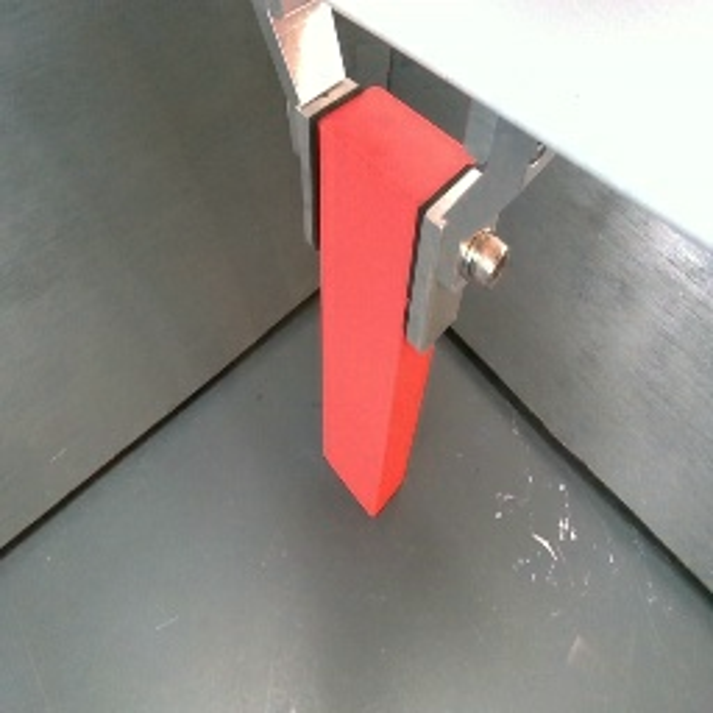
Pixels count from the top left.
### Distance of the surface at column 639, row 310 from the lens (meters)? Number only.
0.227

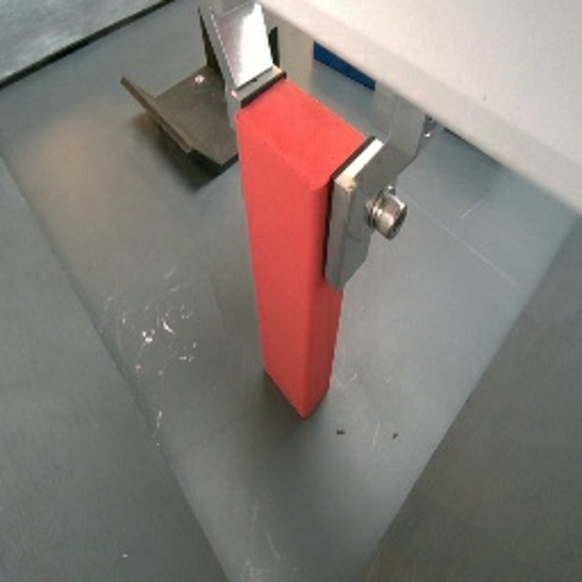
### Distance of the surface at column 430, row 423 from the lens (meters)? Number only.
0.225

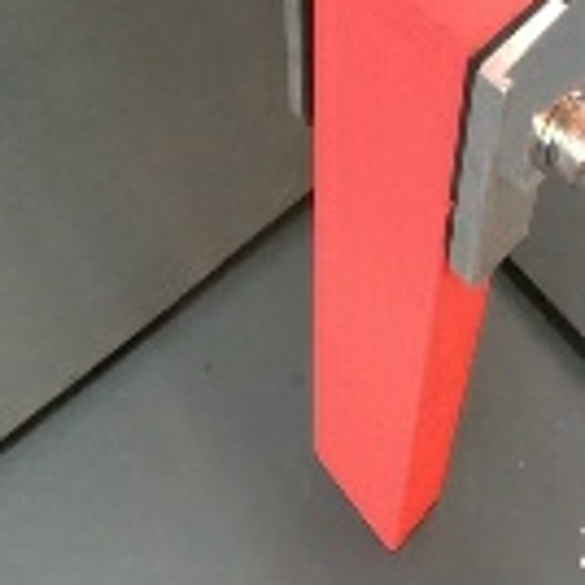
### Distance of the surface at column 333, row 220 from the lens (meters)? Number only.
0.166

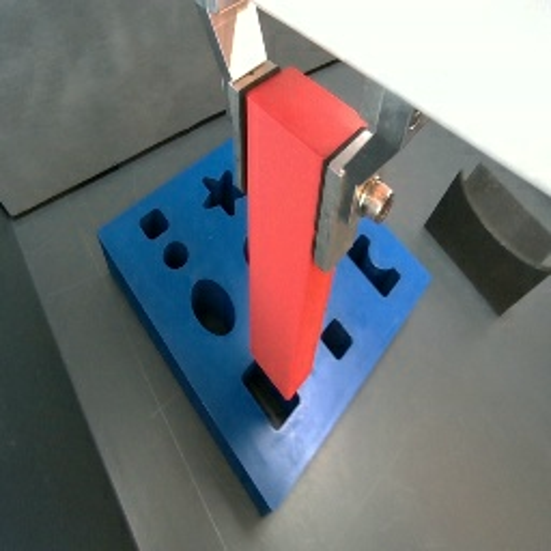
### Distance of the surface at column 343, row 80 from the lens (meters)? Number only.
0.536

